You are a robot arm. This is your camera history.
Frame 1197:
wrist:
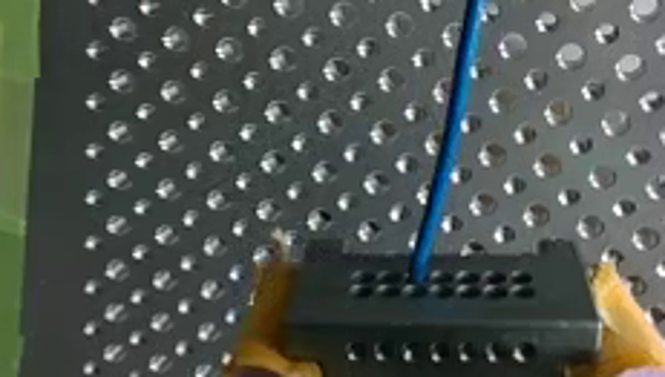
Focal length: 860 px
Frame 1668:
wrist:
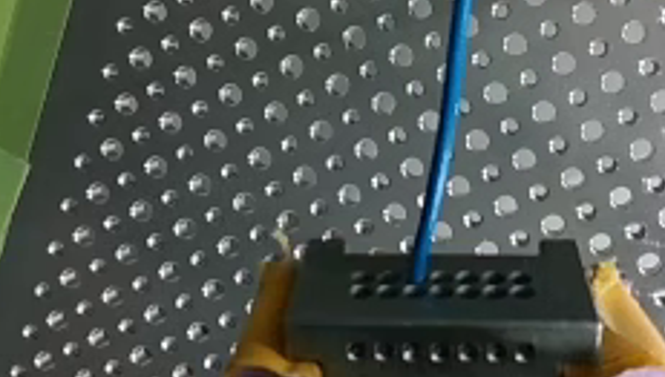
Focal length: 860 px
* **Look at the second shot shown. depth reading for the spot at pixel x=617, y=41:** 12.4 inches
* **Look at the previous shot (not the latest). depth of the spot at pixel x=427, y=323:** 4.6 inches
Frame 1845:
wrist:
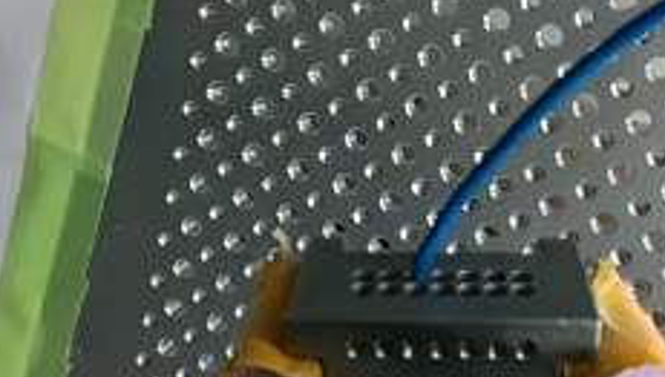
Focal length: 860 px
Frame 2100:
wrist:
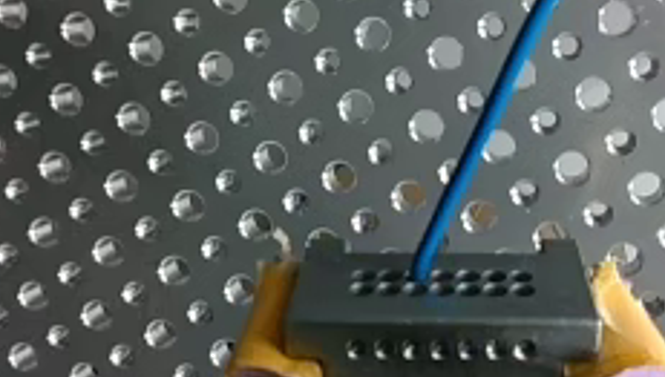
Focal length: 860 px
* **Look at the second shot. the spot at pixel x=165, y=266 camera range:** 14.9 inches
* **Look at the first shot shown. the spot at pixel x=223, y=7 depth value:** 12.3 inches
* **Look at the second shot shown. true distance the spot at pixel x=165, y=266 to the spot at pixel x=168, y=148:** 2.0 inches
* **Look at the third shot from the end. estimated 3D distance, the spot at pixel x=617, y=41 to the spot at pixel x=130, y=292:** 8.9 inches
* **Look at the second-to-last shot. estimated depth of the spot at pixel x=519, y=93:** 12.3 inches
